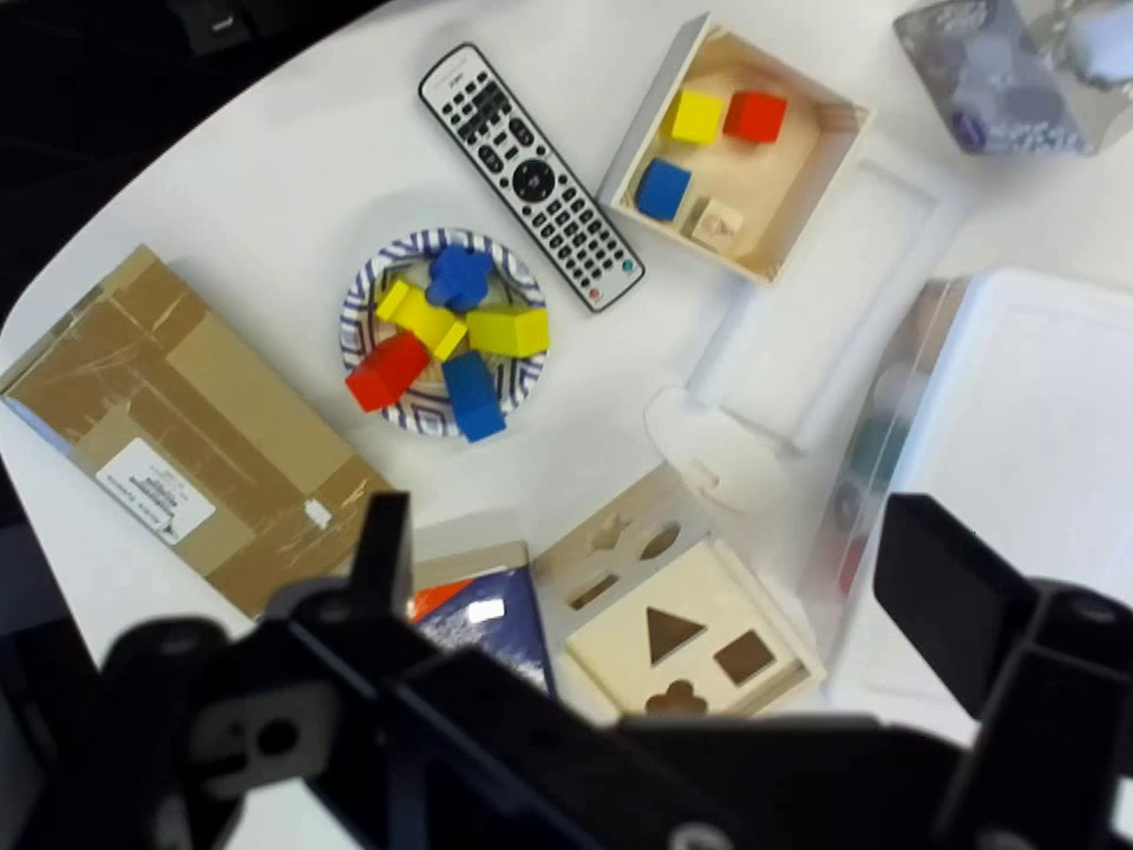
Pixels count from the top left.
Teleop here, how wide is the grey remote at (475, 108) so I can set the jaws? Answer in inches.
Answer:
2.0in
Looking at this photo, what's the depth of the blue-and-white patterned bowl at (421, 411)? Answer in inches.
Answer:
25.5in
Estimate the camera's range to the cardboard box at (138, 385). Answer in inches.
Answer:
23.6in
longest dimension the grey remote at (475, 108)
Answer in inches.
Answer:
8.1in
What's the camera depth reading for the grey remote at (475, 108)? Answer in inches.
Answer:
23.3in
